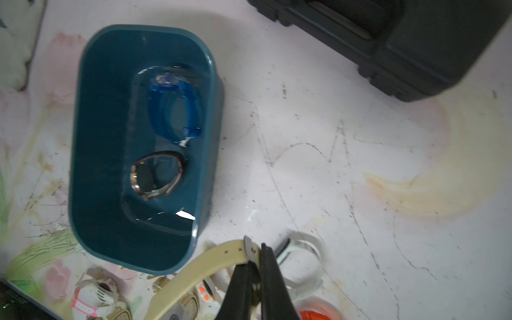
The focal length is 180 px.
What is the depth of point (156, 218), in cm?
26.2
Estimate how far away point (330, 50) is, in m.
0.215
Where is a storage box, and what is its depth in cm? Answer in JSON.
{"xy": [83, 166], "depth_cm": 21.5}
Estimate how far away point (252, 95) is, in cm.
23.3
